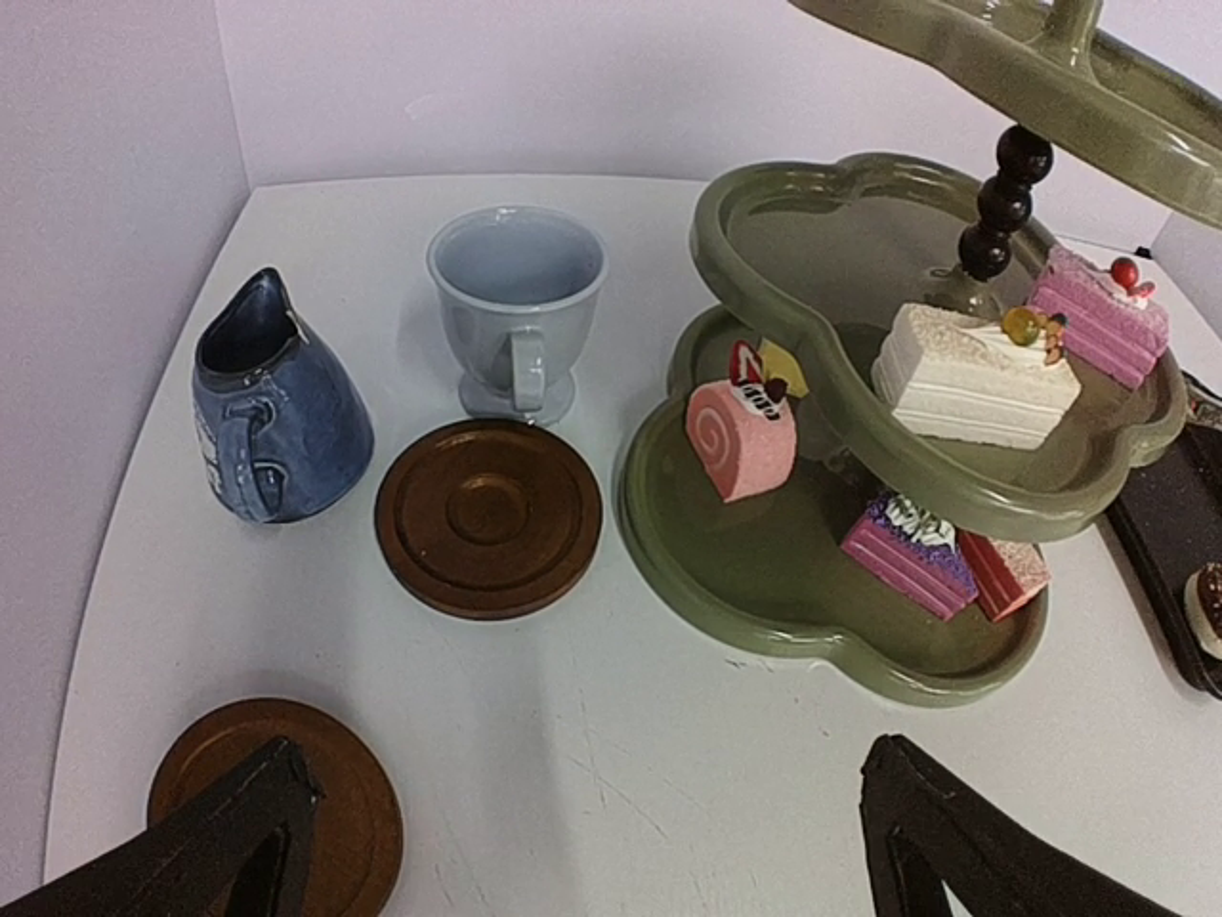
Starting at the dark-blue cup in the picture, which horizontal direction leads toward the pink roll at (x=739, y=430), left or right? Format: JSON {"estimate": "right"}
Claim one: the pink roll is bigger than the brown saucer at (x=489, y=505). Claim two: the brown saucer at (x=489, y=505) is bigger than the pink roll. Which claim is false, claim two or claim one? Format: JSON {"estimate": "claim one"}
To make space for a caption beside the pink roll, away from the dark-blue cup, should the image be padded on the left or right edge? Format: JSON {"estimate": "right"}
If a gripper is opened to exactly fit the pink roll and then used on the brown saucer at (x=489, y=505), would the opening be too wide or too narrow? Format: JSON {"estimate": "too narrow"}
